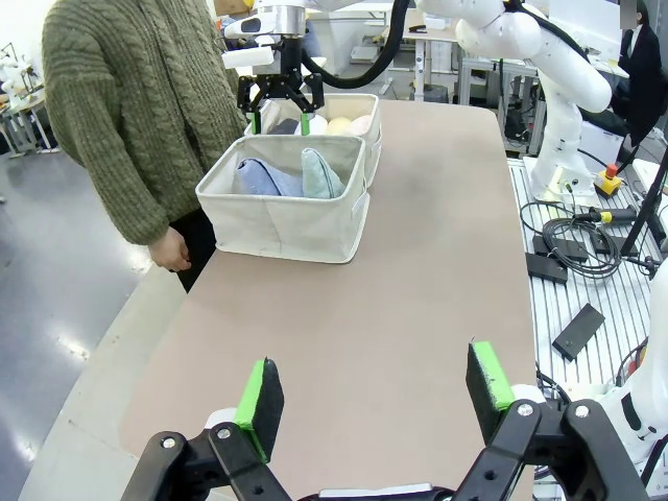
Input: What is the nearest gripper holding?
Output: Nothing; it's empty.
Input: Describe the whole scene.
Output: A light brown table holds two pale fabric bins with folded cloths and other soft items inside. A person in a green knitted sweater stands to the left, while a white robot arm reaches over the far bin. To the right are cables, a red and yellow button and more robot equipment, with a workshop or lab behind.
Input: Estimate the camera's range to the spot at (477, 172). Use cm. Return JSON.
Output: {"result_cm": 84.6}
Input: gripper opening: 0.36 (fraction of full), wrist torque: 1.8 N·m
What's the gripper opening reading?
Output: The gripper opening reads 0.36 of full.
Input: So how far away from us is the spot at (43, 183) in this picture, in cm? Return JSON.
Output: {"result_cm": 311.7}
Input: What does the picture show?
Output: A robot workspace with two fabric bins on a table, a person standing beside it and robot arms around it.
